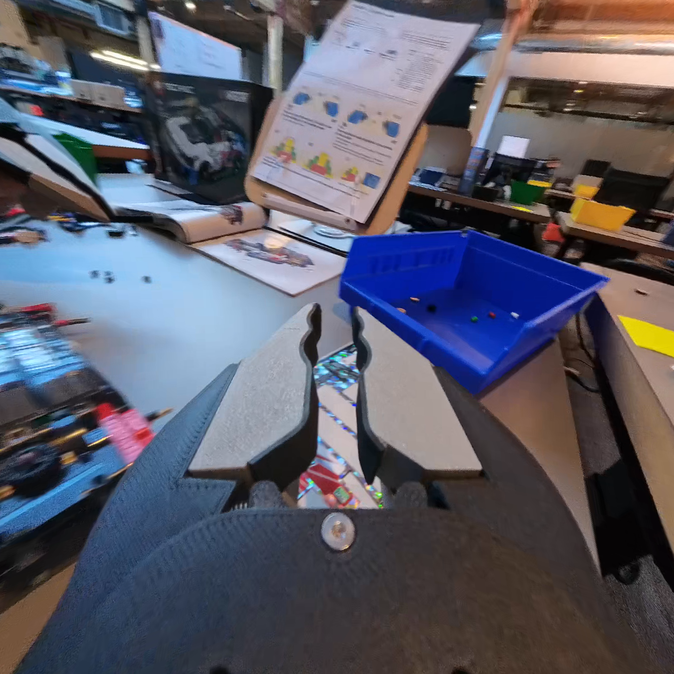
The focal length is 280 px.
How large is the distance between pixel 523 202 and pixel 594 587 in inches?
82.34

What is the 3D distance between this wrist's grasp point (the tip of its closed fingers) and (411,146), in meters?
0.508

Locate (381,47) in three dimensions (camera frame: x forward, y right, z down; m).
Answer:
(0.557, 0.087, -0.570)

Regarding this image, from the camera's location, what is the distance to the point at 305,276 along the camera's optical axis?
1.540 feet

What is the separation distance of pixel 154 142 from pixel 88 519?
1.045 m

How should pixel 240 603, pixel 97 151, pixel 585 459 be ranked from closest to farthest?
pixel 240 603, pixel 97 151, pixel 585 459

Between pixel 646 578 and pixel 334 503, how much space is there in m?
1.228

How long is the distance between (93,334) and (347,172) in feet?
1.598

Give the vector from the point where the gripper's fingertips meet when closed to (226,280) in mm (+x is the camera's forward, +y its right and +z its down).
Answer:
(266, -163, -70)

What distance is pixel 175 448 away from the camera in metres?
0.068

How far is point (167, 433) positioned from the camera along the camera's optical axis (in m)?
0.071

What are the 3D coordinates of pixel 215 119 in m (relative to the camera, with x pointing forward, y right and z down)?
(0.671, -0.288, -0.517)

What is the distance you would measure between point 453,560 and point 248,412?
0.056 meters

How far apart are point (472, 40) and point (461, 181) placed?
1.231 metres

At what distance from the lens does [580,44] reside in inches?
174.35

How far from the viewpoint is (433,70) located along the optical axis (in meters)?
0.519

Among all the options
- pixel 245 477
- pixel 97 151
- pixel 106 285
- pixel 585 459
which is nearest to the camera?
pixel 245 477

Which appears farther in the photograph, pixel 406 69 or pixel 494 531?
pixel 406 69

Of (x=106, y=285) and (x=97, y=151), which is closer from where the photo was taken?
(x=106, y=285)

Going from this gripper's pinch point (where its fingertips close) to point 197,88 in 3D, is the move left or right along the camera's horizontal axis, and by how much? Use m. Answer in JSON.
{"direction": "left", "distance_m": 0.329}

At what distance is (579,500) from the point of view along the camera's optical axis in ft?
0.706

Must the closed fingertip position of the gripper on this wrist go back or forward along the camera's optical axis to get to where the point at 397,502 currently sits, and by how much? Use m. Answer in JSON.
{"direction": "back", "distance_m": 0.095}

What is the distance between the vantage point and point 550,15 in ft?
15.475

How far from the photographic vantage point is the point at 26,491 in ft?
0.404

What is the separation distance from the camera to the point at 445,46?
52.8cm

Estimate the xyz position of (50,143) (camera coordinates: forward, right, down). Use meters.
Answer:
(0.304, -0.308, -0.209)

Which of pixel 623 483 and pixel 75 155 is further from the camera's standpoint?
pixel 75 155
